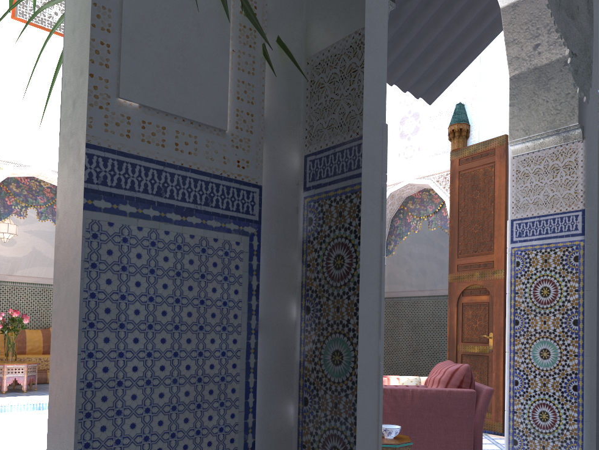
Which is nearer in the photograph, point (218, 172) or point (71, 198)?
point (71, 198)

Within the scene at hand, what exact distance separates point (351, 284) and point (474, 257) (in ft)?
12.2

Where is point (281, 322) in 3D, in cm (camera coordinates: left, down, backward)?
(5, 25, -134)

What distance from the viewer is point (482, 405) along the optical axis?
9.57ft

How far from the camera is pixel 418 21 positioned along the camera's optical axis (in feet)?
8.70

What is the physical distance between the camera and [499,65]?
16.3ft

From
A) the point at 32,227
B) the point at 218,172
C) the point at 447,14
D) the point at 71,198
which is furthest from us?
the point at 32,227

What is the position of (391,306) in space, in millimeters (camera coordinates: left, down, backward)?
(-1451, 1264, -8319)

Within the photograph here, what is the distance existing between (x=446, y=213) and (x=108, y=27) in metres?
4.69

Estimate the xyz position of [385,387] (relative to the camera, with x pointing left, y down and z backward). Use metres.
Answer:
(-0.48, 0.90, -2.88)

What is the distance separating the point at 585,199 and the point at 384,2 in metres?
1.13

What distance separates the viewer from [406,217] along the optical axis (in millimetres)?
5839

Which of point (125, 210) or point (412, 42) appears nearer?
point (125, 210)

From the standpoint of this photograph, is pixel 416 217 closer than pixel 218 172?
No

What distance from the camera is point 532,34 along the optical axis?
7.02 feet

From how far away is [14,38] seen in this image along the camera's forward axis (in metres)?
5.51

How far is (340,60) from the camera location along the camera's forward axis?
1.39 metres

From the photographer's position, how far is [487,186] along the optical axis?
15.5ft

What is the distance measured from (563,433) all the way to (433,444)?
115cm

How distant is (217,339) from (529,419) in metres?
1.36

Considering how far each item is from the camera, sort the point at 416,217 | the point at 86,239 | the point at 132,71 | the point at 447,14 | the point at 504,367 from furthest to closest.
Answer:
1. the point at 416,217
2. the point at 504,367
3. the point at 447,14
4. the point at 132,71
5. the point at 86,239

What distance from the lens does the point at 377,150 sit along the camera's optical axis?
1201mm

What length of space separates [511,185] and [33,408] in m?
4.86
